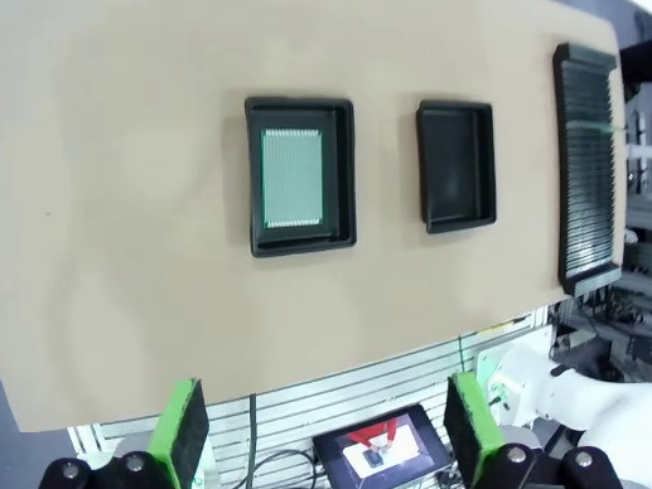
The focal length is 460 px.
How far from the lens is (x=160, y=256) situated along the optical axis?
1.686 ft

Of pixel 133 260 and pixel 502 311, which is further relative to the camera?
pixel 502 311

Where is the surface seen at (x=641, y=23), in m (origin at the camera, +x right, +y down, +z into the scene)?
(2.148, -1.511, 2.289)

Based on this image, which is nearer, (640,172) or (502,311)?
(502,311)

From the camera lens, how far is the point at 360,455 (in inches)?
31.03

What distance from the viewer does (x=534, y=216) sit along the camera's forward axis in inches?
29.67

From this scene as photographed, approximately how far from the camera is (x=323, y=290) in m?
0.608

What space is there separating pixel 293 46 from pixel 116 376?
47.2 cm

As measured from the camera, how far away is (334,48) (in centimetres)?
55.9

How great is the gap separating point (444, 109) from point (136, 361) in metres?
0.541

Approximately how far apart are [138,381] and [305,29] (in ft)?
1.631

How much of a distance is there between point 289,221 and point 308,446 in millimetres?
479

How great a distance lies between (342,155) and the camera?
571 millimetres

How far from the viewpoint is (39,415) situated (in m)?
0.474

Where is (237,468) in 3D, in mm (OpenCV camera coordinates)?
(-162, 410, 752)

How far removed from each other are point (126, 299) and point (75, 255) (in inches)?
3.22

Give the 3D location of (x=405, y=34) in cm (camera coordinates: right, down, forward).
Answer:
(11.4, -30.1, 59.7)

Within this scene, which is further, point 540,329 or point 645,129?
point 645,129

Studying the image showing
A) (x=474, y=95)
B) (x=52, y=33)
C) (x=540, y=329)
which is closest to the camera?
(x=52, y=33)

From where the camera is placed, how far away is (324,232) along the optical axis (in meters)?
0.592

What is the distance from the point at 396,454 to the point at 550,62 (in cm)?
79.5

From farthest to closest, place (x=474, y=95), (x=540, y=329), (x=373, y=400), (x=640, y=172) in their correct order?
(x=640, y=172) > (x=540, y=329) > (x=373, y=400) > (x=474, y=95)

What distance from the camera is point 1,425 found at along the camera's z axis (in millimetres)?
1188
